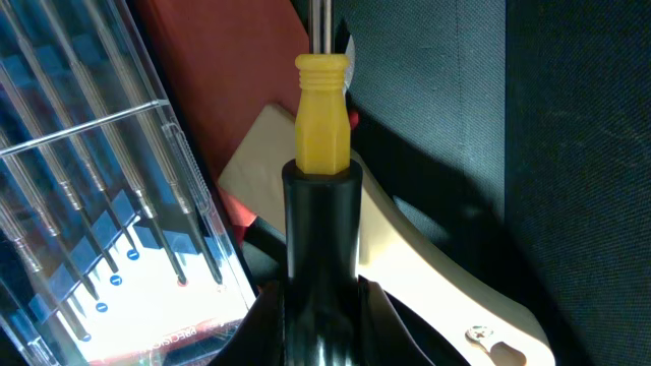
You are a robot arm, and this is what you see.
**Question:** So how far is the spot at [628, 188] from the spot at [109, 37]? Report lengths in m.
**Answer:** 0.143 m

**Question:** Please report the distance between the lens and the spot at [109, 37]. Report lengths in m.
**Answer:** 0.084 m

**Question:** What distance separates the spot at [619, 228] from the spot at [197, 17]? Report lengths in m.
**Answer:** 0.129 m

**Question:** Find the distance between the spot at [26, 228] and the camera. Report lengths in m.
**Answer:** 0.099 m

**Question:** Please compute the straight-line distance between the spot at [159, 220] and the spot at [26, 228]. Report lengths in m.
**Answer:** 0.040 m

**Question:** The spot at [628, 188] vs the spot at [192, 301], which is nearer the lens?
**Answer:** The spot at [628, 188]

**Question:** Tell me how far into the scene the spot at [159, 220] sits, measured from the camera. Report lengths in m.
**Answer:** 0.101 m

**Question:** What's the depth of the spot at [619, 228] in this frame? Report lengths in m.
**Answer:** 0.093 m

